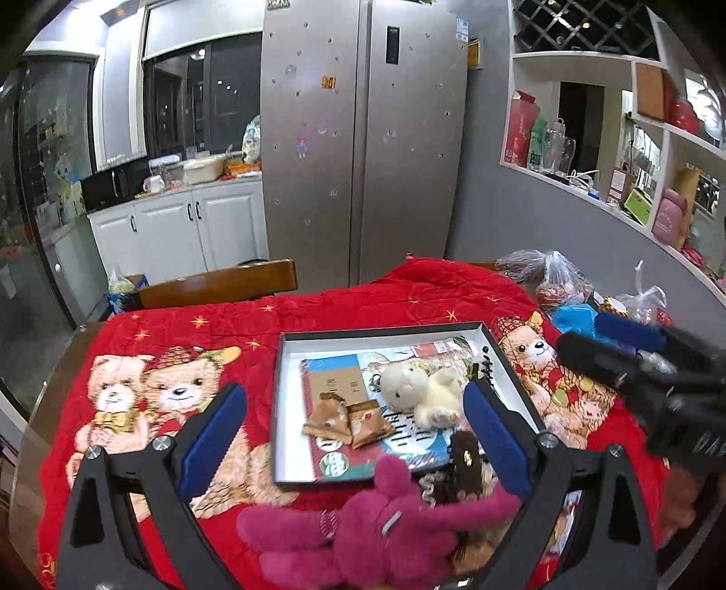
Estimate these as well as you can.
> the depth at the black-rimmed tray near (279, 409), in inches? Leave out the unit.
12.0
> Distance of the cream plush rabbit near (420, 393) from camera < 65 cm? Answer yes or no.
yes
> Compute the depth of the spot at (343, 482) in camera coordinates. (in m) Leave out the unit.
0.224
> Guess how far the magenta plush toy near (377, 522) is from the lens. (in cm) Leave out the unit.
16.6
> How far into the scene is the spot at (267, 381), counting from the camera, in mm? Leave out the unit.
355
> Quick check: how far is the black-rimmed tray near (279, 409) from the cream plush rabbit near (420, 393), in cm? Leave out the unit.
16.4
